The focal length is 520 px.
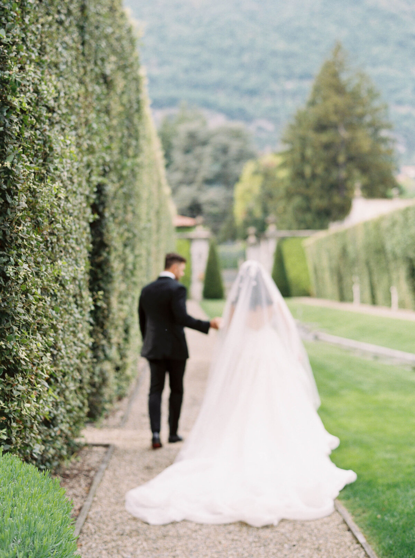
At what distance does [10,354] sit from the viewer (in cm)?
253

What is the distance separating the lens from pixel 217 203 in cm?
5738

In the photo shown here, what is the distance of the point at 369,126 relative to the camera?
44.0 metres

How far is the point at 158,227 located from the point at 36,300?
10003mm

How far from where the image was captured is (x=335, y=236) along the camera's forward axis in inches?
953

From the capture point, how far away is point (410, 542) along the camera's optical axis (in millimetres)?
2861

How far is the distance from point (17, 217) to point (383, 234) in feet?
55.1

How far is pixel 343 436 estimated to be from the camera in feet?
16.6

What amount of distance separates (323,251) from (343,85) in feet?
78.3

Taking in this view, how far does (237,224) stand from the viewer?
2237 inches

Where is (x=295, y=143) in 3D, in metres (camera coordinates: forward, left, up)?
(43.38, -7.30, 11.27)

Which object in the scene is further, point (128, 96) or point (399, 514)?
point (128, 96)

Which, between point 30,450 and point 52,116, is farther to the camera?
point 52,116

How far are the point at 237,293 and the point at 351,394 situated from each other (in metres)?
3.10

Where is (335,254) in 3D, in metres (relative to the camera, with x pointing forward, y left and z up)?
(24.36, -6.01, 1.12)

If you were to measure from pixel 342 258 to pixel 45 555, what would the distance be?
23.0m

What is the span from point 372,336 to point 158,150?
264 inches

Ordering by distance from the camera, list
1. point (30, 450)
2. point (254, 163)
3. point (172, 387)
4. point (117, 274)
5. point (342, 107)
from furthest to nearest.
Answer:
point (254, 163) > point (342, 107) > point (117, 274) > point (172, 387) > point (30, 450)

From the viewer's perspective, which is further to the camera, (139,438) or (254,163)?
(254,163)

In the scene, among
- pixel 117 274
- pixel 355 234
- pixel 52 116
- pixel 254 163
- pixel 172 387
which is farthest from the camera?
pixel 254 163

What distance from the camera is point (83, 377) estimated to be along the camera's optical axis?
4.45m

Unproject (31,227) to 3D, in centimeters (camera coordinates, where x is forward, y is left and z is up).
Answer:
(282, 95, 28)

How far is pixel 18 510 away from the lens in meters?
1.56
